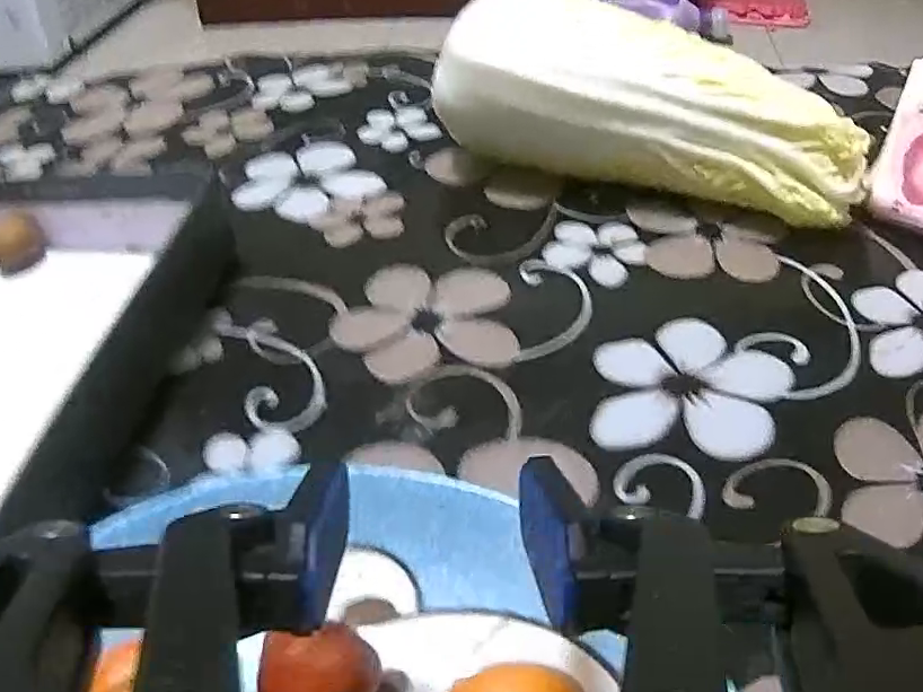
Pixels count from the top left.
[request] If the wrist camera rolled 180 degrees about its lens axis, on which side of the small round brown fruit near (14, 243) would the pale napa cabbage appear, right or left? Return JSON.
[reply] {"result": "left"}
[request] After turning the picture upside down, would the small round brown fruit near (14, 243) end up nearer the top edge than the pale napa cabbage? Return JSON.
[reply] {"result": "yes"}
[request] Looking through the camera, which side of the pale napa cabbage does the small round brown fruit near (14, 243) not sit on, left or right? Return JSON.
[reply] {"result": "right"}
